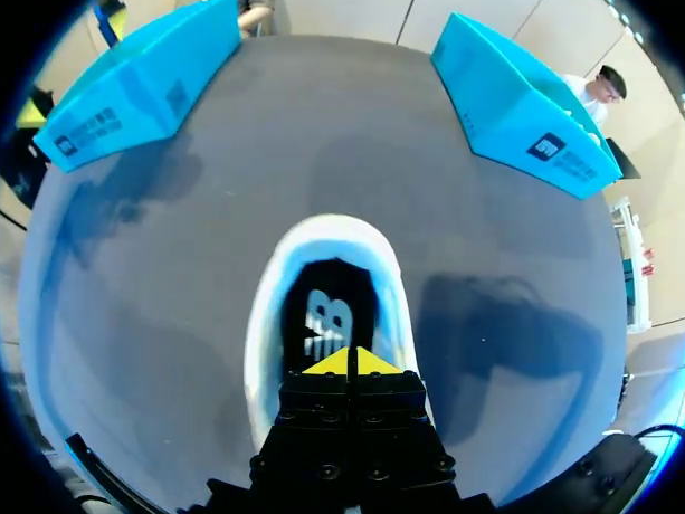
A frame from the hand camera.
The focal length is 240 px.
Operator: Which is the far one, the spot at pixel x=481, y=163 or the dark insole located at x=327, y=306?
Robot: The spot at pixel x=481, y=163.
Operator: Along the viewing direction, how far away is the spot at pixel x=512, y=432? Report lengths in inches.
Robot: 6.9 in.
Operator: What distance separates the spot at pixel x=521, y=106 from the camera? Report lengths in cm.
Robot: 16.7 cm.
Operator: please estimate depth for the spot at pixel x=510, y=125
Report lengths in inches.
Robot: 7.9 in.
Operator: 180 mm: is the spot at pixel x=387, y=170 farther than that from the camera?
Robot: Yes.
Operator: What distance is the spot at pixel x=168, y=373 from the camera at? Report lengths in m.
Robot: 0.159 m.
